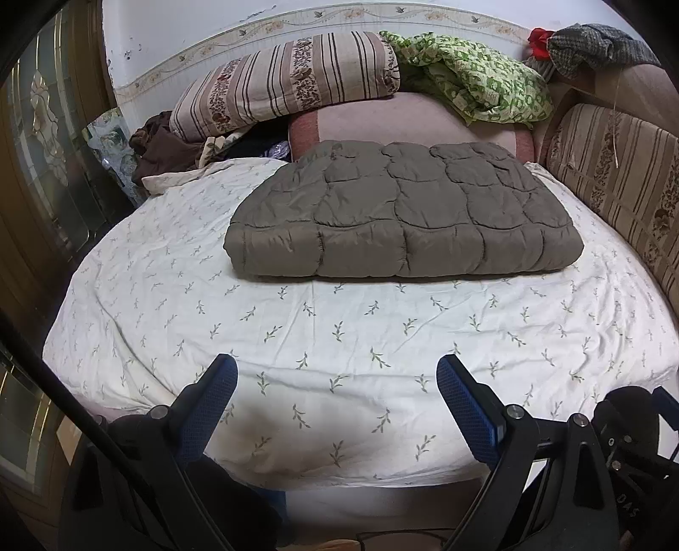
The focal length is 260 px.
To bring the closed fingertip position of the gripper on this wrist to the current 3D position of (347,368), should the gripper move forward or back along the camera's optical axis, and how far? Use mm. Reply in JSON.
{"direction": "forward", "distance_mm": 113}

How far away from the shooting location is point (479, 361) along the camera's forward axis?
22.7 centimetres

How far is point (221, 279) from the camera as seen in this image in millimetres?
358

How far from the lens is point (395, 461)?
0.186 metres

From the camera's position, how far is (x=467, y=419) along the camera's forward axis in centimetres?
7.6

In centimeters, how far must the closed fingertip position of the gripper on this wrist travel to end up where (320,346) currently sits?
13.9

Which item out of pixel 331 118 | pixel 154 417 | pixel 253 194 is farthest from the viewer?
pixel 331 118

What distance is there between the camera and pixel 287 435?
0.206 m

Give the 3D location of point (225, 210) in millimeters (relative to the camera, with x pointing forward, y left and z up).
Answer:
(531, 252, 166)

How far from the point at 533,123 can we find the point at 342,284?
0.870 metres

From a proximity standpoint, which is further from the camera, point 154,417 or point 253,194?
point 253,194

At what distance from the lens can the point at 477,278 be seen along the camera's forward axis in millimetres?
316

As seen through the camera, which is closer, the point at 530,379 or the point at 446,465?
the point at 446,465

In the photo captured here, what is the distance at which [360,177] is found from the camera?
33.5cm

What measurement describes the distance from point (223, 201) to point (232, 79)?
45.0 centimetres

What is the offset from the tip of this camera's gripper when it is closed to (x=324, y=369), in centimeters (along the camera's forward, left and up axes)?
(11.4, 1.3, -4.8)

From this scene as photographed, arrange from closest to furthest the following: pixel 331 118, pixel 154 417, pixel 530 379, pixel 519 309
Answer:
1. pixel 154 417
2. pixel 530 379
3. pixel 519 309
4. pixel 331 118

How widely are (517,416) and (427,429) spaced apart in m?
0.160

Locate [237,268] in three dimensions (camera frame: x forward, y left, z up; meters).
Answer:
(0.329, 0.133, 0.020)

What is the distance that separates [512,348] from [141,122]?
150.1cm

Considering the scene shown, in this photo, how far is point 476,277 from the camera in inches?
12.52

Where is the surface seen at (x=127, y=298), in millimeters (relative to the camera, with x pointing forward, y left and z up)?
(349, 371, -25)

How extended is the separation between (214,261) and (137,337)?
6.94 inches

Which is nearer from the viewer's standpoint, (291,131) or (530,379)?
(530,379)

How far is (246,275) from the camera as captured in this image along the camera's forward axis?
1.190 ft

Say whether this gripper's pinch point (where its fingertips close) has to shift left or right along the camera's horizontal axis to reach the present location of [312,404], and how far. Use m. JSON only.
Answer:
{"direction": "left", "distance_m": 0.023}

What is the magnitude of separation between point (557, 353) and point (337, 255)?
0.935ft
